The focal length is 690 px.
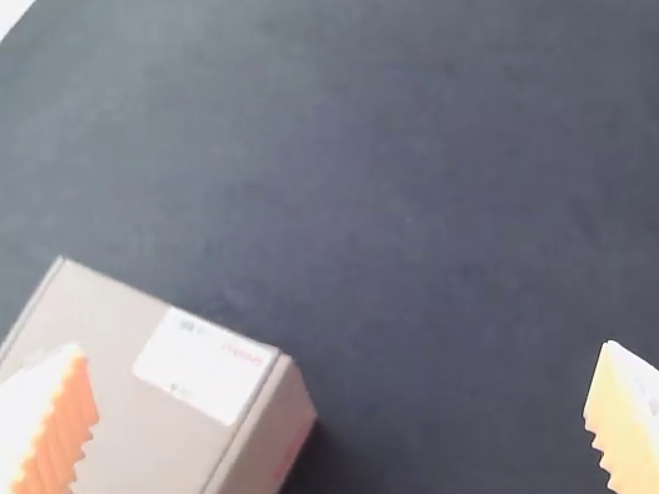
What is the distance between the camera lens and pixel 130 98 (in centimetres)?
66.0

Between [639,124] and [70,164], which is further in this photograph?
[70,164]

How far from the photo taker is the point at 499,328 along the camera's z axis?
0.455 meters

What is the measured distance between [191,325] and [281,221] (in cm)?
17.4

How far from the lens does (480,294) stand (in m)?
0.473

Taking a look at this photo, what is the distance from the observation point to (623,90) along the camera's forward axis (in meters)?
0.574

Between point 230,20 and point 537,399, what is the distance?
0.515 metres

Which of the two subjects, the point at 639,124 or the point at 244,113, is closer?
the point at 639,124

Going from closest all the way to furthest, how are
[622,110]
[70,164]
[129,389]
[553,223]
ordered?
1. [129,389]
2. [553,223]
3. [622,110]
4. [70,164]

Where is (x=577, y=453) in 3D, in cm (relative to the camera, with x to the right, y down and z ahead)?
(15.6, 13.0, 39.3)

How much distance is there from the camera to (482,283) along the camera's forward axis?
478 mm

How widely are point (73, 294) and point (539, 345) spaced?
0.306 m

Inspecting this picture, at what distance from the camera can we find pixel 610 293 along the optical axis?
45.7 cm

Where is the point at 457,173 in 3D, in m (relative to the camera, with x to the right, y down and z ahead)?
(0.101, -0.059, 0.540)

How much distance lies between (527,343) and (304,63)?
0.353 m

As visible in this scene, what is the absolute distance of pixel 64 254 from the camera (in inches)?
21.66

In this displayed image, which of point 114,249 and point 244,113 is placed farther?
point 244,113

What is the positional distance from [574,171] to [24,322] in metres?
0.427

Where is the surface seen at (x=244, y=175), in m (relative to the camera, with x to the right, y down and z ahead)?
(-0.071, -0.060, 0.571)

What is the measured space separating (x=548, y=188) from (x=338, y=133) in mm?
184

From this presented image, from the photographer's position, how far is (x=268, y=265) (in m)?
0.513

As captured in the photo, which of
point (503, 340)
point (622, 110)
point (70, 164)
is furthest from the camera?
point (70, 164)

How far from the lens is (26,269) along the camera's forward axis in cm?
54.8
